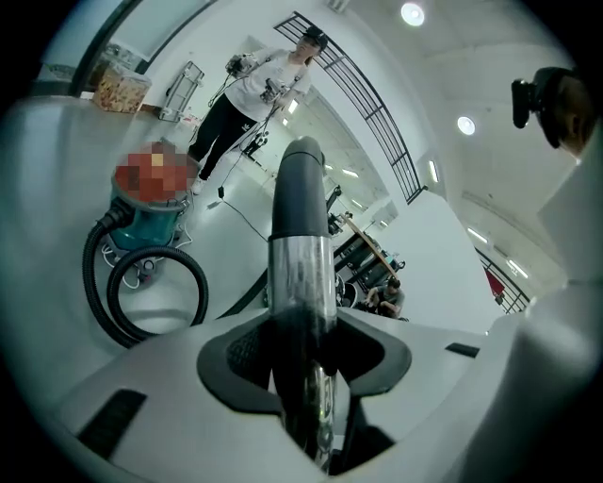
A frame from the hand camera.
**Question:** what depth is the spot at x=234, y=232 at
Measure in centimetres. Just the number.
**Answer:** 115.3

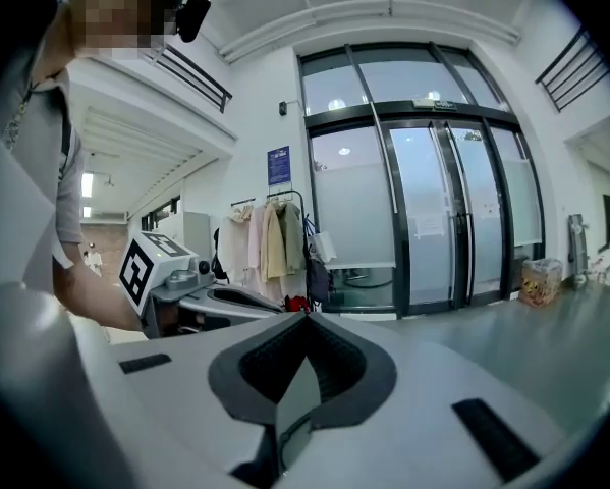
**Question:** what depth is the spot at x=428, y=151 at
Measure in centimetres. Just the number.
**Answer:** 140.1

